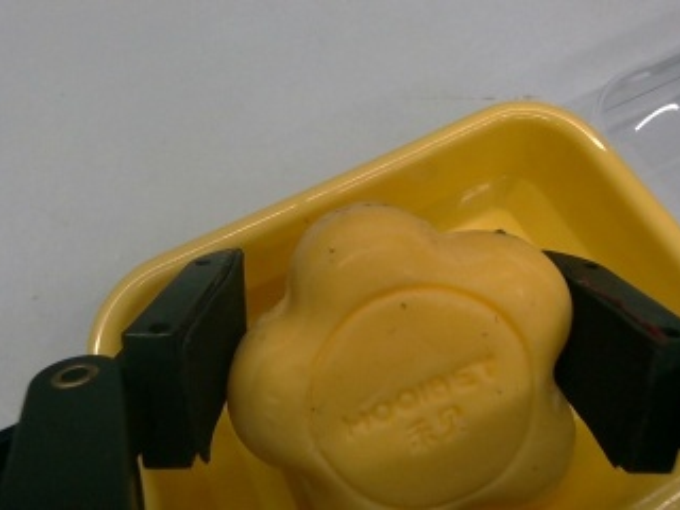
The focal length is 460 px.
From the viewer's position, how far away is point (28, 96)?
0.565ft

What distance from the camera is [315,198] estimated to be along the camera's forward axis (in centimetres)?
10.8

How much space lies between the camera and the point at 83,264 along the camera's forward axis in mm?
145

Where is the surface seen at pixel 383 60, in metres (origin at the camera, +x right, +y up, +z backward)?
(0.016, 0.072, -0.170)

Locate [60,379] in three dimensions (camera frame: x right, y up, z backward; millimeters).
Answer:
(-39, -17, -64)

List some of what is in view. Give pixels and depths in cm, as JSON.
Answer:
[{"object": "flower-shaped soap", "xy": [404, 360], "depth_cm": 6.9}, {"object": "yellow dish", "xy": [574, 181], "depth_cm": 11.6}]

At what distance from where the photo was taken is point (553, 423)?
0.242ft

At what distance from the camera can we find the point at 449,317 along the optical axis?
6.8cm

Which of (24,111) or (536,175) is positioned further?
(24,111)

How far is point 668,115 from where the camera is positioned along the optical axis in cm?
15.4

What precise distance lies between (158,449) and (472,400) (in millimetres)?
48

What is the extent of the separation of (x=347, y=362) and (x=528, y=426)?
3.0cm

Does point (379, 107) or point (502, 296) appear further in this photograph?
point (379, 107)

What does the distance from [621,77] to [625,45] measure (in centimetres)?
1.5

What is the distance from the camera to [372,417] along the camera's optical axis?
0.228 feet

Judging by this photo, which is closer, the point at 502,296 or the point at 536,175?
the point at 502,296

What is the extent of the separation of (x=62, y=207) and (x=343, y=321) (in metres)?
0.128

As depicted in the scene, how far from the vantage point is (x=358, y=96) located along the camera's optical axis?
16.5cm
